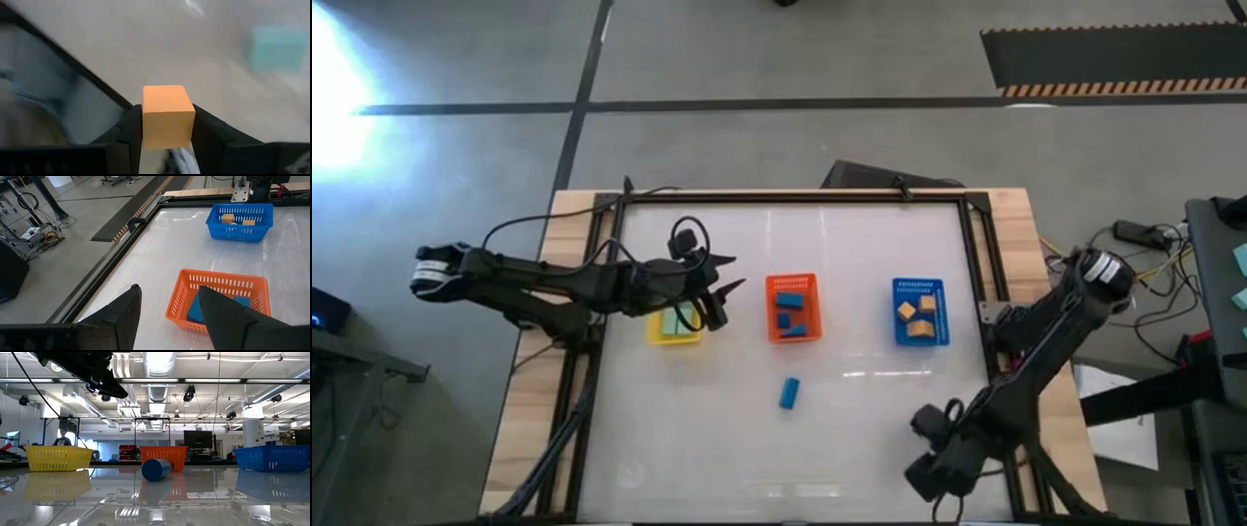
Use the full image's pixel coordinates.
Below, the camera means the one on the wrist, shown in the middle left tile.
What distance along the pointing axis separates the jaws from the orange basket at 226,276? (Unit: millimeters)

Close to 177 millimeters.

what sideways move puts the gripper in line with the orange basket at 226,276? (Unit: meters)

It comes to 0.124 meters right.

